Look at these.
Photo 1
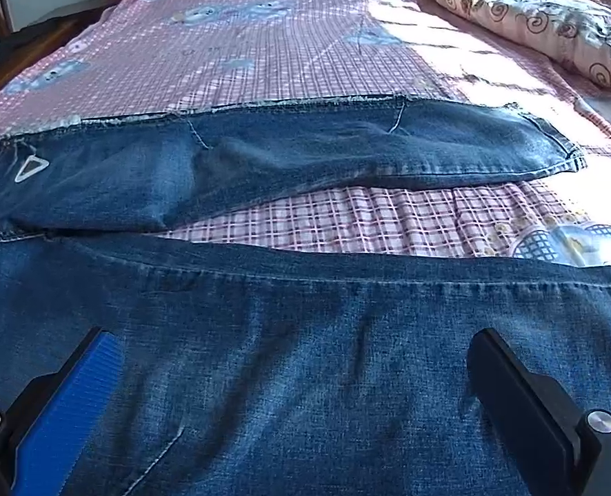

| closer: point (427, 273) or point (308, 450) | Point (308, 450). |
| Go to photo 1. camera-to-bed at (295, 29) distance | 72.2 centimeters. |
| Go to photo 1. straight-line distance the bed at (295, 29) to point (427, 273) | 63.1 centimeters. |
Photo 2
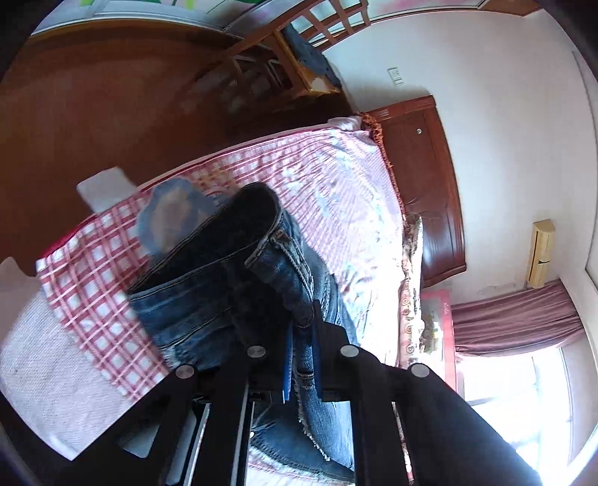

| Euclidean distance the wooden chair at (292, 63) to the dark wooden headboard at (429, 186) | 155.1 centimeters. |
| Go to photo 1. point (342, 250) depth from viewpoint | 29.1 centimeters. |
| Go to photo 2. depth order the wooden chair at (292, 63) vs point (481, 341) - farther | Point (481, 341). |
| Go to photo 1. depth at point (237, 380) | 21.5 centimeters. |
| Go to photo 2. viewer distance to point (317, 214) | 36.9 centimeters. |
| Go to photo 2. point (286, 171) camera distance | 30.2 centimeters. |
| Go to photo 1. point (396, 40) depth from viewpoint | 66.8 centimeters. |
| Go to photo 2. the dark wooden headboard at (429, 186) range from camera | 167.3 centimeters. |
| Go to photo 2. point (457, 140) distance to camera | 141.5 centimeters. |
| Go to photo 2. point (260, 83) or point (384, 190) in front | Point (260, 83). |
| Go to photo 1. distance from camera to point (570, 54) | 54.6 centimeters. |
